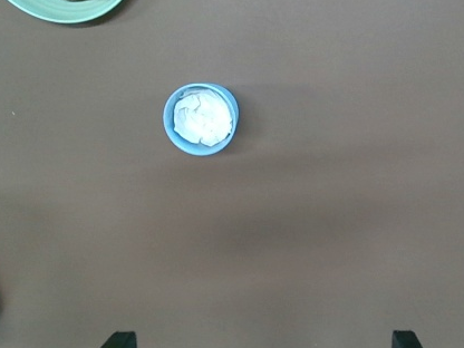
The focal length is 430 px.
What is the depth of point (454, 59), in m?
0.553
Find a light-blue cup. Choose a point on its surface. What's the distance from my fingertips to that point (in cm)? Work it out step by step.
Where the fingertips would meet: at (266, 340), depth ≈ 16.4 cm
Light-blue cup: at (202, 150), depth ≈ 48.4 cm
Forward = object depth - fingertip depth = 48.4 - 16.4 = 32.0 cm
Right of the fingertips ≈ -9.2 cm
Down from the fingertips ≈ -9.2 cm
Distance = √(forward² + right² + down²) = √(32.0² + (-9.2)² + (-9.2)²) = 34.5 cm
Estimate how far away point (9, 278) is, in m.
0.634
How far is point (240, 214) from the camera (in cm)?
61.0
